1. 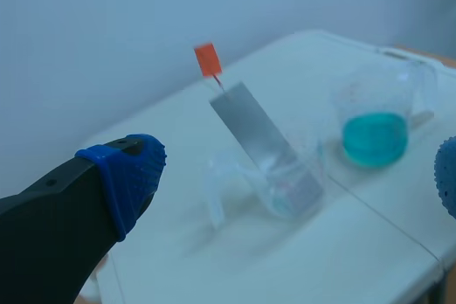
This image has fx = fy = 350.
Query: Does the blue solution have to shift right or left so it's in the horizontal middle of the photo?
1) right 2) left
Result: 2
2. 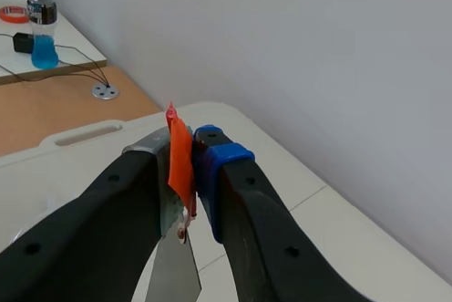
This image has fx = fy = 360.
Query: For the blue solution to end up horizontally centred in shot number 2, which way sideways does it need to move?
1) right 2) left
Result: 1
